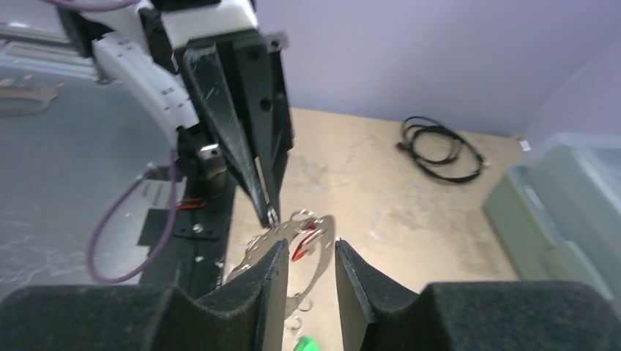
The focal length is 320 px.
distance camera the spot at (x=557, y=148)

0.518 meters.

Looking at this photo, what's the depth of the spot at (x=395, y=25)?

0.629 meters.

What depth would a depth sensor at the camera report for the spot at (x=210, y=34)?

0.210 meters.

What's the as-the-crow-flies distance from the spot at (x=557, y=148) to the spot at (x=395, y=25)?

0.368 meters.

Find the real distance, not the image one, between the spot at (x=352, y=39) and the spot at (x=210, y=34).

0.498 meters.

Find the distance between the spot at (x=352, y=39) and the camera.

0.648 meters.

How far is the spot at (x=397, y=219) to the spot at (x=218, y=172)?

0.336 meters.

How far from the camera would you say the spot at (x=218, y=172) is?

0.460 meters.

